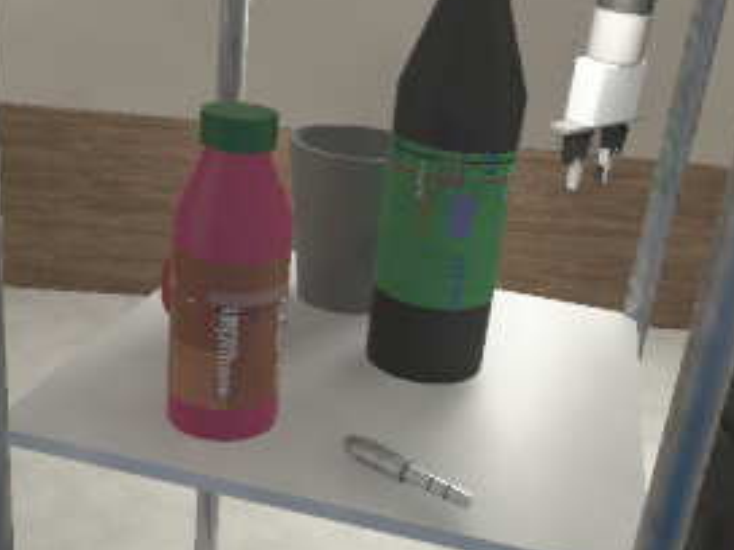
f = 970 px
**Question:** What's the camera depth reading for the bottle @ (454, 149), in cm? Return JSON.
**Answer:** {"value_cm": 42.8}

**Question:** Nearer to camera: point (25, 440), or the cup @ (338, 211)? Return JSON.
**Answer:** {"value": "point (25, 440)"}

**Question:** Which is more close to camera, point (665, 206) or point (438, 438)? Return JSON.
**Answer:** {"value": "point (438, 438)"}

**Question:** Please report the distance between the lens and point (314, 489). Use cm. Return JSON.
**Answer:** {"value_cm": 37.6}

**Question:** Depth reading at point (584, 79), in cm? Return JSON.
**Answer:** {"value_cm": 99.3}

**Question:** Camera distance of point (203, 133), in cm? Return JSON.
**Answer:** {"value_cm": 37.0}

